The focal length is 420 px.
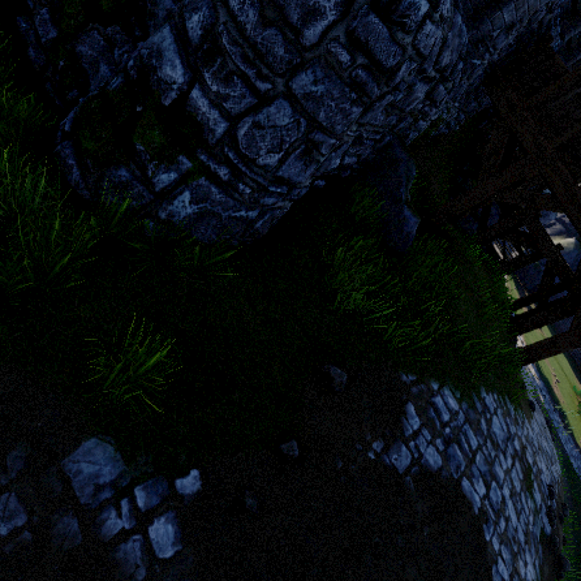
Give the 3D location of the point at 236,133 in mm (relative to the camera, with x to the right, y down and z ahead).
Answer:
(-570, -1653, 4212)

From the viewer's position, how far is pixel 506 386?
8424 millimetres

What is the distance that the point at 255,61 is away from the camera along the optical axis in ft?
12.9

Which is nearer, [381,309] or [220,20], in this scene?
[220,20]

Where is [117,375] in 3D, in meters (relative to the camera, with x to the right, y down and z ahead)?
(-1.62, 0.78, 3.96)

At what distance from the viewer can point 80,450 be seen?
11.8ft

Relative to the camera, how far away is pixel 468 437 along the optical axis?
256 inches

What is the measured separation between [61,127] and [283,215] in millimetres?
3099

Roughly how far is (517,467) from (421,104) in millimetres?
6356

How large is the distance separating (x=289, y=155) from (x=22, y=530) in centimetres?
406

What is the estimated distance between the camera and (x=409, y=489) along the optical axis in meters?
5.39

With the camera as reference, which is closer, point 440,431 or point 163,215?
point 163,215

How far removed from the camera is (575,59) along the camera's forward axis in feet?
42.3

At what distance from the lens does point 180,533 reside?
3.80 meters

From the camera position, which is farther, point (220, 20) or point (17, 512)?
point (220, 20)

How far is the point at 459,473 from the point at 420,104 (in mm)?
5617

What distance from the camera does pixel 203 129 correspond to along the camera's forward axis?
4.19m

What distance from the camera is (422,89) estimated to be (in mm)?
6065

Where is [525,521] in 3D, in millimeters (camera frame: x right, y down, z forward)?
(3730, 3631, 7065)

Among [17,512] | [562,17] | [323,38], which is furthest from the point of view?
[562,17]

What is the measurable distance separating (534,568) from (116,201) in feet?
26.8

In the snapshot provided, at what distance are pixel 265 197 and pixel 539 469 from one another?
306 inches

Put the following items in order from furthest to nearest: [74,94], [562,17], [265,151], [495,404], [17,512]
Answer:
[562,17] > [495,404] > [74,94] > [265,151] > [17,512]
